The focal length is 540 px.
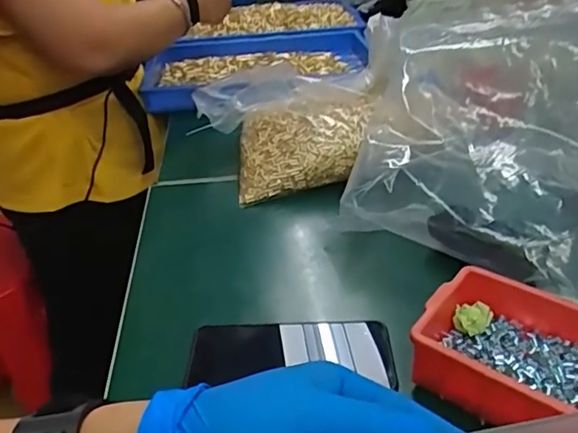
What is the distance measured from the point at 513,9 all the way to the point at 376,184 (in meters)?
0.282

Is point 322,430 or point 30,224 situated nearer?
point 322,430

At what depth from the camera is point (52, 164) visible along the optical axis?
30.51 inches

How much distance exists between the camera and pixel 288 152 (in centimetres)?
64.0

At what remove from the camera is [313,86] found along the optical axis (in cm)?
70.8

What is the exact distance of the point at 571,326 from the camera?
0.402 meters

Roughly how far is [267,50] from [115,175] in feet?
1.450

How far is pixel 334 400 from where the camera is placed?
223 mm

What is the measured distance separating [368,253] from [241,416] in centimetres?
35.6

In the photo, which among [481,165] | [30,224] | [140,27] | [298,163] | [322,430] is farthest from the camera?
[30,224]

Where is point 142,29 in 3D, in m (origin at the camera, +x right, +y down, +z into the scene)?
(-0.199, -0.254, 0.729)

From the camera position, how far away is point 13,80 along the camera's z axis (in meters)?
0.764

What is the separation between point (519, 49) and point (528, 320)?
0.306 metres

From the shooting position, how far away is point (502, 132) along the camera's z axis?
0.553 m

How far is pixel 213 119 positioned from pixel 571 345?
519 mm

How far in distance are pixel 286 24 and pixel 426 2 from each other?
299 mm

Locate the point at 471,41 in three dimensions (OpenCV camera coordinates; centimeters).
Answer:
(20.2, -19.4, 59.6)

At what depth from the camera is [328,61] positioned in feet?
3.504

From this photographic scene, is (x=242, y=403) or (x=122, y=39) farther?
(x=122, y=39)

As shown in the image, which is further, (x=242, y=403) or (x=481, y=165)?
(x=481, y=165)

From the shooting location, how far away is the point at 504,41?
0.575 meters

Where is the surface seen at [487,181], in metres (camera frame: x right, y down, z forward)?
(0.191, -0.034, 0.516)

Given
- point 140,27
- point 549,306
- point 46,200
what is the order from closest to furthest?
point 549,306 → point 140,27 → point 46,200
